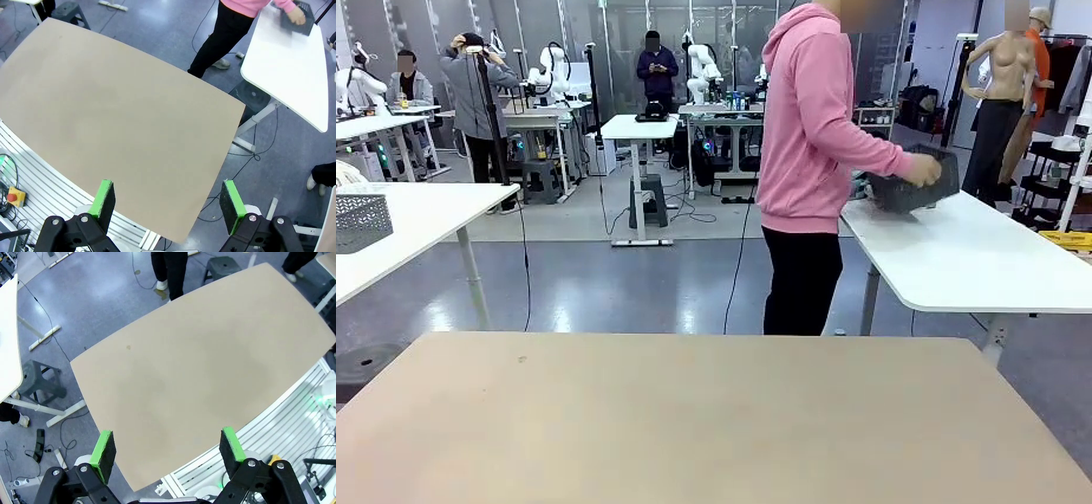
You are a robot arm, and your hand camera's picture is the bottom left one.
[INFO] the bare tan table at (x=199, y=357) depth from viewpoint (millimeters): 722
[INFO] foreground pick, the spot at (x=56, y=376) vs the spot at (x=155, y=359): spot at (x=155, y=359)
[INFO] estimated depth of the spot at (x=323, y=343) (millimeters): 695
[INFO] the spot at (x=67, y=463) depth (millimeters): 1497
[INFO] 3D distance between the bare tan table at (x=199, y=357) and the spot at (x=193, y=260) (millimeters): 1933
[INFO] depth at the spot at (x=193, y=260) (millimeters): 2029
